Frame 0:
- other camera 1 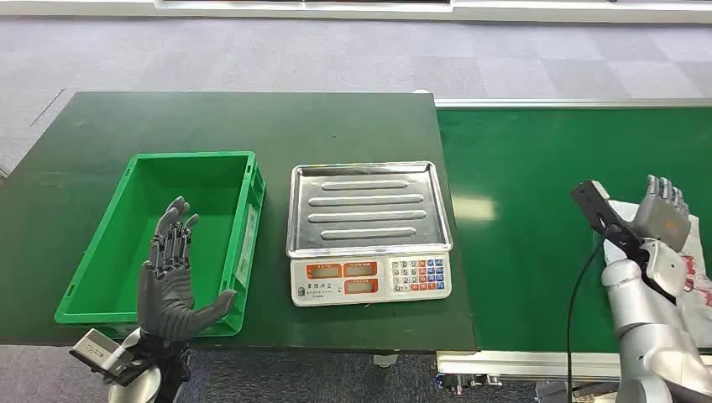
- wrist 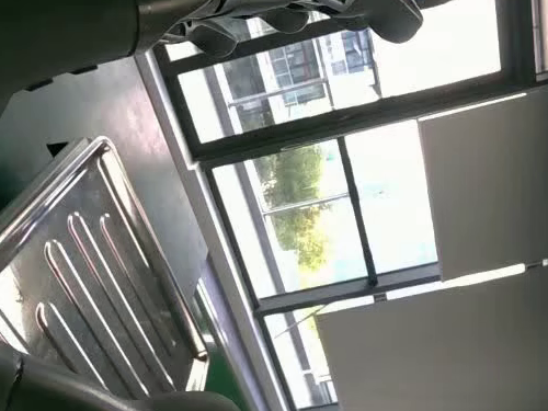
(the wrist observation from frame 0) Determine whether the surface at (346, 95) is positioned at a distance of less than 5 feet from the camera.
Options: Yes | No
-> No
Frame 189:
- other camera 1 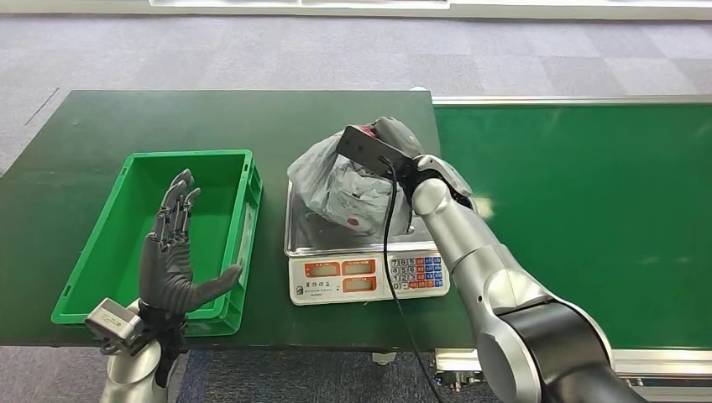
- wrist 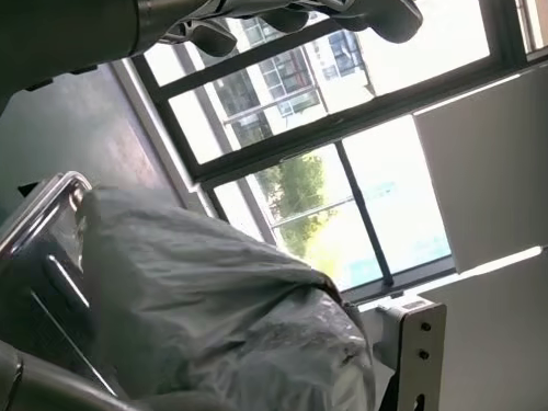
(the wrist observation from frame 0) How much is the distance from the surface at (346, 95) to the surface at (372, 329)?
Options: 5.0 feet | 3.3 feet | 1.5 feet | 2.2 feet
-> 5.0 feet
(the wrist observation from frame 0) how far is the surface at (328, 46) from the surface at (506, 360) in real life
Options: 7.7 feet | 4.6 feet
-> 7.7 feet
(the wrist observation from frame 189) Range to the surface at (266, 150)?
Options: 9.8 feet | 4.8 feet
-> 9.8 feet
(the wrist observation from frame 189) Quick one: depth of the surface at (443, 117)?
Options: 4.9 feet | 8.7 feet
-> 8.7 feet
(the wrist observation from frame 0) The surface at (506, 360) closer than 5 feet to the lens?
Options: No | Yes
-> No
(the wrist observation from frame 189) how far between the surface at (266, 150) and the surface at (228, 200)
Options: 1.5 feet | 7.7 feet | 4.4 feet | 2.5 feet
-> 1.5 feet
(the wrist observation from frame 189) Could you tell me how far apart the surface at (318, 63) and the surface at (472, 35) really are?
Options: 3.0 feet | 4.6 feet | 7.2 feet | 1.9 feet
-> 3.0 feet
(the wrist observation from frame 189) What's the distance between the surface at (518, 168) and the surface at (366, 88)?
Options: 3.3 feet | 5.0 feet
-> 3.3 feet
